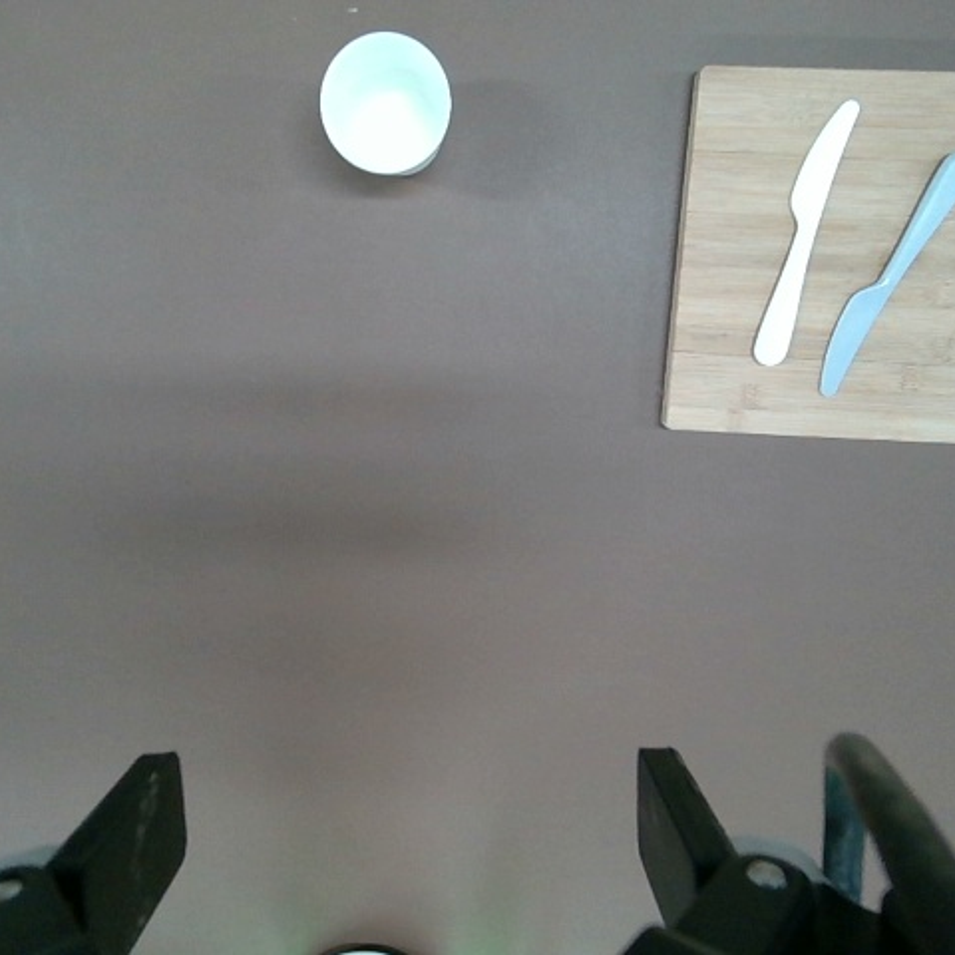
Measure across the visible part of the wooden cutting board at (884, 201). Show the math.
Actual span: about 24.0 cm
Edge pixels: (877, 438), (889, 73)
Span in pixels = sqrt((889 - 877)^2 + (438 - 73)^2) = 365 px
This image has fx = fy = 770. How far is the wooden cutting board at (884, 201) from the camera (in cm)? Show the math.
Depth = focal length * actual span / span in pixels = 770 * 24.0 / 365 = 50.6 cm
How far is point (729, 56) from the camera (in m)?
0.502
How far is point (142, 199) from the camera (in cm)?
54.0
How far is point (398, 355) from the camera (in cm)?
55.7
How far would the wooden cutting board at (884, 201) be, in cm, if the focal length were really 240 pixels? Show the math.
Depth = focal length * actual span / span in pixels = 240 * 24.0 / 365 = 15.8 cm
